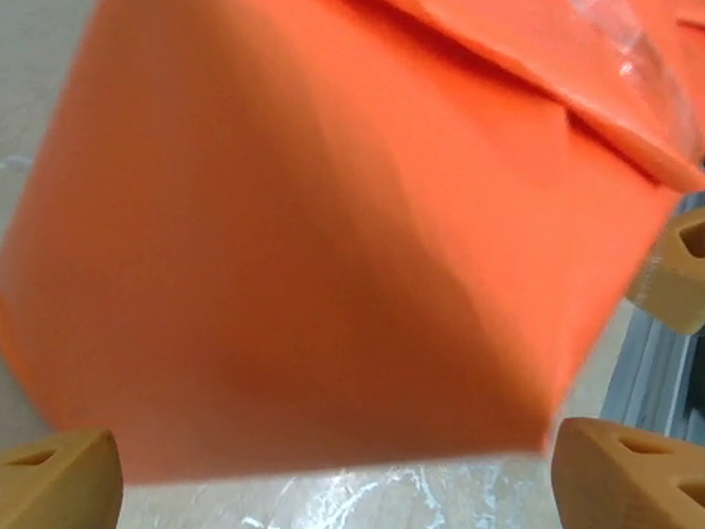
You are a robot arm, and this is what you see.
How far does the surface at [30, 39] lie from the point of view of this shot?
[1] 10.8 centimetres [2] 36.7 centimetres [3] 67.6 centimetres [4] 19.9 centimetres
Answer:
4
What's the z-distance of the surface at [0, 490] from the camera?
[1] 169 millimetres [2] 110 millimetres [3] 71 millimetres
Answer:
3
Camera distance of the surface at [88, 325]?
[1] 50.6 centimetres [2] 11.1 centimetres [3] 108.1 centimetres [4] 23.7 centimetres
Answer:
2
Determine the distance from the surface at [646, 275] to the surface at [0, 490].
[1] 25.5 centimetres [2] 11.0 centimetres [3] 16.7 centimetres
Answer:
3
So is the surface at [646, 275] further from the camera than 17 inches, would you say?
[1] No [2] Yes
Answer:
1
